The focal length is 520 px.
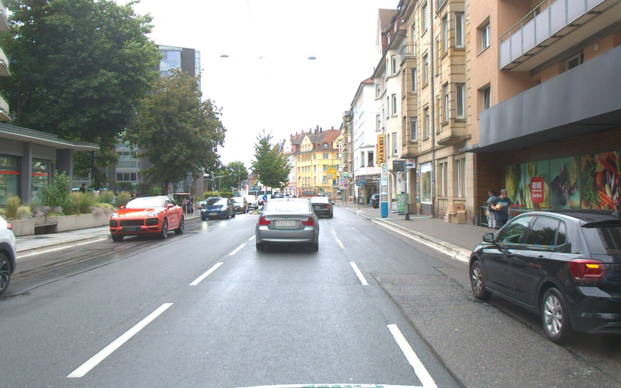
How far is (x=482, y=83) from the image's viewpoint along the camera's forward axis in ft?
73.1

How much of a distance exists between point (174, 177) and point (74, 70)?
12.2 metres

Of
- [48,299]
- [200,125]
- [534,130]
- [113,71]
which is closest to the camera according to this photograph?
[48,299]

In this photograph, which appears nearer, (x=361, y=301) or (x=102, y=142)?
(x=361, y=301)

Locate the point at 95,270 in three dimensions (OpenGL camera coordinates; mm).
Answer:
(-4848, -1677, -11495)

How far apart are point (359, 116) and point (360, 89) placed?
4477 millimetres

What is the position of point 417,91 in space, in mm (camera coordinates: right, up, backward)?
(7078, 6584, -36481)

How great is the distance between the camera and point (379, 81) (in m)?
55.5

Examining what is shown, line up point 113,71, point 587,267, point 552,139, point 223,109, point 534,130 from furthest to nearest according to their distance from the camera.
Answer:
point 223,109 > point 113,71 > point 552,139 > point 534,130 > point 587,267

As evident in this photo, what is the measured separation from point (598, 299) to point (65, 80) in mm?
39489

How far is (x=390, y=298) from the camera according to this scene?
8071mm

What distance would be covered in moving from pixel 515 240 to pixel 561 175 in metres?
11.6

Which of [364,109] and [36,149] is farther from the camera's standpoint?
[364,109]

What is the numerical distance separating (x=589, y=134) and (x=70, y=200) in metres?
22.6

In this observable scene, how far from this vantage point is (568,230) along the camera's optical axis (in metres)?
5.94

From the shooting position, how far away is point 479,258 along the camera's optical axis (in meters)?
8.71

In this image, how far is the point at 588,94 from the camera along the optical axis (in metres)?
12.5

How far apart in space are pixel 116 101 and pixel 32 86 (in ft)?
19.4

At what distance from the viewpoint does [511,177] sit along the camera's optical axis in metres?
22.5

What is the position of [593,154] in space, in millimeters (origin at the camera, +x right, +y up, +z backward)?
(8447, 1047, -15858)

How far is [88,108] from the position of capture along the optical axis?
38.4 metres

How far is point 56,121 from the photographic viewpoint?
1506 inches

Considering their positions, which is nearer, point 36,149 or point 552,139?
point 552,139
